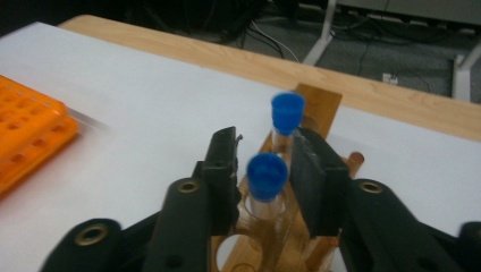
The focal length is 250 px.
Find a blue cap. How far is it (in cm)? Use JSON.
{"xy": [266, 167], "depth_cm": 8.5}
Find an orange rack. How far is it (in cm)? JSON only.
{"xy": [39, 127], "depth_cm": 23.4}
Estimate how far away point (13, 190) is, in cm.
24.1
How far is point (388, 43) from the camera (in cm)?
155.6
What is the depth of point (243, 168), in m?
0.247
